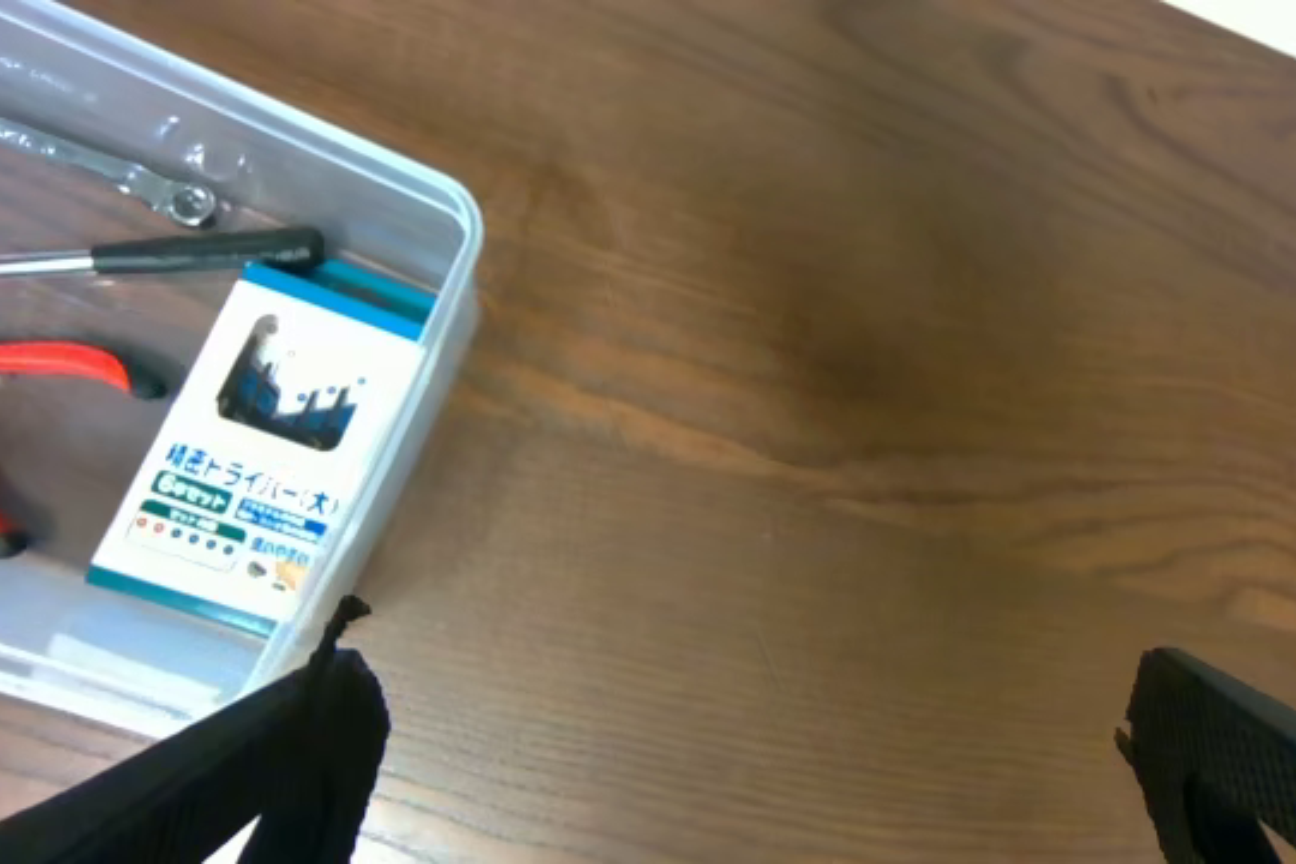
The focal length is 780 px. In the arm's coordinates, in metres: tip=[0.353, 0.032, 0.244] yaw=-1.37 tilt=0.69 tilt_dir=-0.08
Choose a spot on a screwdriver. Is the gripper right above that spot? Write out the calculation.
Screwdriver: pixel (284, 248)
Going straight down, the gripper lands at: (620, 638)
Gap right in the picture ≈ -0.148 m
Gap up in the picture ≈ 0.157 m
Picture right, in the arm's axes = (cos(yaw), sin(yaw)) = (cos(-1.37), sin(-1.37)) = (0.199, -0.980)
Picture up, in the arm's axes = (-sin(yaw), cos(yaw)) = (0.980, 0.199)
Move = gap right * picture right + gap up * picture up = -0.148 * (0.199, -0.980) + 0.157 * (0.980, 0.199) = (0.124, 0.176) m
New position = tip + move = (0.353, 0.032) + (0.124, 0.176) = (0.477, 0.208) m
Length of the move = sqrt(0.124^2 + 0.176^2) = 0.215 m
Lined up (within 0.02 m)? 0.215 >= 0.02, so no
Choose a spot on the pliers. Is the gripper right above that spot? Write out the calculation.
Pliers: pixel (70, 361)
Going straight down, the gripper lands at: (620, 638)
Gap right in the picture ≈ -0.218 m
Gap up in the picture ≈ 0.104 m
Picture right, in the arm's axes = (cos(yaw), sin(yaw)) = (cos(-1.37), sin(-1.37)) = (0.199, -0.980)
Picture up, in the arm's axes = (-sin(yaw), cos(yaw)) = (0.980, 0.199)
Move = gap right * picture right + gap up * picture up = -0.218 * (0.199, -0.980) + 0.104 * (0.980, 0.199) = (0.059, 0.234) m
New position = tip + move = (0.353, 0.032) + (0.059, 0.234) = (0.412, 0.266) m
Length of the move = sqrt(0.059^2 + 0.234^2) = 0.241 m
Lined up (within 0.02 m)? 0.241 >= 0.02, so no
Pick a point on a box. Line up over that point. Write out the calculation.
Box: pixel (102, 656)
Going straight down, the gripper lands at: (620, 638)
Gap right in the picture ≈ -0.195 m
Gap up in the picture ≈ -0.008 m
Picture right, in the arm's axes = (cos(yaw), sin(yaw)) = (cos(-1.37), sin(-1.37)) = (0.199, -0.980)
Picture up, in the arm's axes = (-sin(yaw), cos(yaw)) = (0.980, 0.199)
Move = gap right * picture right + gap up * picture up = -0.195 * (0.199, -0.980) + (-0.008) * (0.980, 0.199) = (-0.047, 0.190) m
New position = tip + move = (0.353, 0.032) + (-0.047, 0.190) = (0.306, 0.222) m
Length of the move = sqrt((-0.047)^2 + 0.190^2) = 0.196 m
Lined up to begin with (within 0.02 m)? 0.196 >= 0.02, so no
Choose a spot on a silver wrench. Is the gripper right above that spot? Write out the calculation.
Silver wrench: pixel (183, 200)
Going straight down, the gripper lands at: (620, 638)
Gap right in the picture ≈ -0.191 m
Gap up in the picture ≈ 0.178 m
Picture right, in the arm's axes = (cos(yaw), sin(yaw)) = (cos(-1.37), sin(-1.37)) = (0.199, -0.980)
Picture up, in the arm's axes = (-sin(yaw), cos(yaw)) = (0.980, 0.199)
Move = gap right * picture right + gap up * picture up = -0.191 * (0.199, -0.980) + 0.178 * (0.980, 0.199) = (0.136, 0.223) m
New position = tip + move = (0.353, 0.032) + (0.136, 0.223) = (0.489, 0.255) m
Length of the move = sqrt(0.136^2 + 0.223^2) = 0.261 m
Lined up (within 0.02 m)? 0.261 >= 0.02, so no
